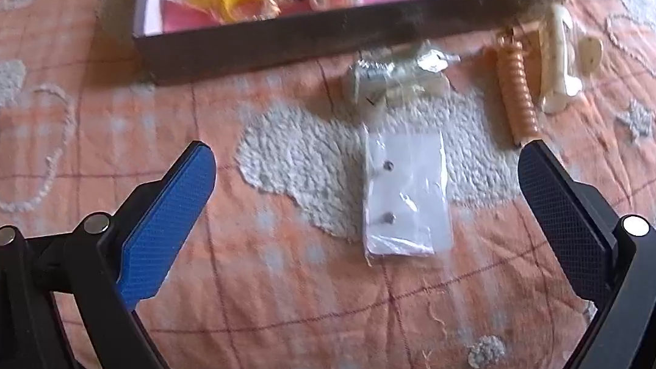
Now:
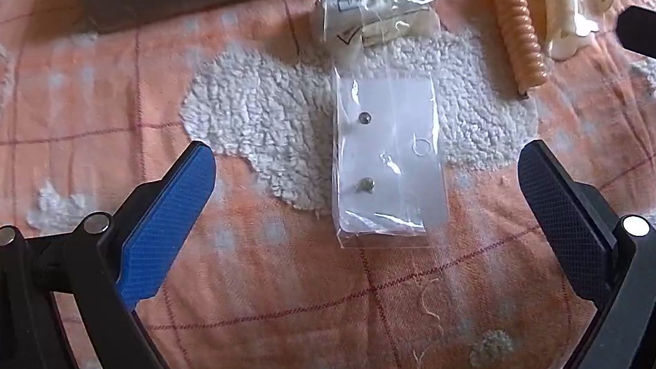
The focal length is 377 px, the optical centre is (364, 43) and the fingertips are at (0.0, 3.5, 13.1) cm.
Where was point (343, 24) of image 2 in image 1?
[370, 89]
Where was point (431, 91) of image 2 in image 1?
[441, 143]
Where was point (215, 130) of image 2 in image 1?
[265, 173]
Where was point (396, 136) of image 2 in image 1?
[413, 180]
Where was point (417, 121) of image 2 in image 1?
[429, 167]
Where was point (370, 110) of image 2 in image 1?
[392, 159]
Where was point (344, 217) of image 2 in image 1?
[371, 242]
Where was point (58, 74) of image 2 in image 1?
[120, 119]
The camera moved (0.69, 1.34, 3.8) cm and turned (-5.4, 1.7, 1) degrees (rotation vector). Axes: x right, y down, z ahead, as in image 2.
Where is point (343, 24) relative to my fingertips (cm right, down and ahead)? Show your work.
Match in image 1: (370, 89)
Lens distortion: small
Corrected for the turn = (370, 89) rotated by (5.4, -1.7, -1) degrees = (359, 53)
Parallax in y = 53 - 24 = 29 px
Pixels from centre = 53 - 43 = 10 px
Depth = (focal length · move down - pixels from centre · move ahead) / parallax = (377 · 1.34 - 10 · 3.8) / 29 = (505.18 - 38) / 29 = 467.18 / 29 = 16.1 cm
Right of the camera = (x - centre x) · depth / focal length = (343 - 364) · 16.1 / 377 = -0.9 cm
Down from the camera = (y - centre y) · depth / focal length = (24 - 43) · 16.1 / 377 = -0.8 cm
Offset = (right, down, depth) - fingertips = (-0.9, -0.8, 16.1) - (0.0, 3.5, 13.1) = (-0.9, -4.3, 3.0) cm
Would closing now pinch that exact spot? no
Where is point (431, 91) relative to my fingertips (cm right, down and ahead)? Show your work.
Match in image 1: (441, 143)
Lens distortion: too large to triangulate
Estimated depth ≈ 15.6 cm
Right of the camera = (x - centre x) · depth / focal length = (431 - 364) · 15.6 / 377 = 2.8 cm
Down from the camera = (y - centre y) · depth / focal length = (91 - 43) · 15.6 / 377 = 2.0 cm
Offset = (right, down, depth) - fingertips = (2.8, 2.0, 15.6) - (0.0, 3.5, 13.1) = (2.8, -1.5, 2.5) cm
Would closing now pinch that exact spot? no
